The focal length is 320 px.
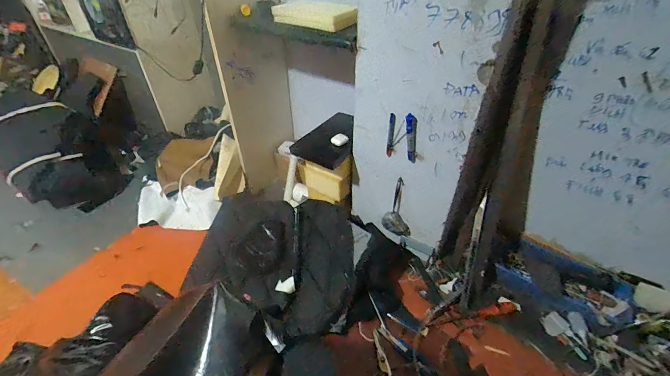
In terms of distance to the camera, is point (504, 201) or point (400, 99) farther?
point (504, 201)

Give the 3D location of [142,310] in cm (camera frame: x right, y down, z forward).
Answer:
(-42.6, 27.1, 71.1)

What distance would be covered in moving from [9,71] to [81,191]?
3.889ft

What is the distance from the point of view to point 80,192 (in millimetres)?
1279

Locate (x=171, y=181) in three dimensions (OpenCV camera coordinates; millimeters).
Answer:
(-647, -25, 1271)

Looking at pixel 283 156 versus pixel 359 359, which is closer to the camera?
pixel 359 359

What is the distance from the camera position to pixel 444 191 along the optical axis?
0.895m

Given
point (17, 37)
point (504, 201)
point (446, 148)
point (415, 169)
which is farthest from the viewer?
point (17, 37)

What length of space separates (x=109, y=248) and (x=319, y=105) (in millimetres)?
921

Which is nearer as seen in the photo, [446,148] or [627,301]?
[446,148]

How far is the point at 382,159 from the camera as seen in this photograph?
94.2 cm

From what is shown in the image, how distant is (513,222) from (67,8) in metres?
2.043

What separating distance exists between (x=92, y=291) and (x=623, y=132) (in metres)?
1.573

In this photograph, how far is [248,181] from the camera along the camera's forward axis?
1.275 m

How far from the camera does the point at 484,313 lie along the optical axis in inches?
36.70

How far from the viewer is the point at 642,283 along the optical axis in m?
0.942

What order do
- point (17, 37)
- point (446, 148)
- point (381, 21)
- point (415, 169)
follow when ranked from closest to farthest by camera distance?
point (381, 21) → point (446, 148) → point (415, 169) → point (17, 37)

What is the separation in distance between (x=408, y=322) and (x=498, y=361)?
0.804 ft

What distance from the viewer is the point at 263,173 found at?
130.6 centimetres

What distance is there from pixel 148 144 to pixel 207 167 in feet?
1.395

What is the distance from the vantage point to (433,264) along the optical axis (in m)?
1.046

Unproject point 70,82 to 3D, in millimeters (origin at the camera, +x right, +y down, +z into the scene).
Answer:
(-1204, -483, 1459)

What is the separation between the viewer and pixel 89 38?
57.63 inches
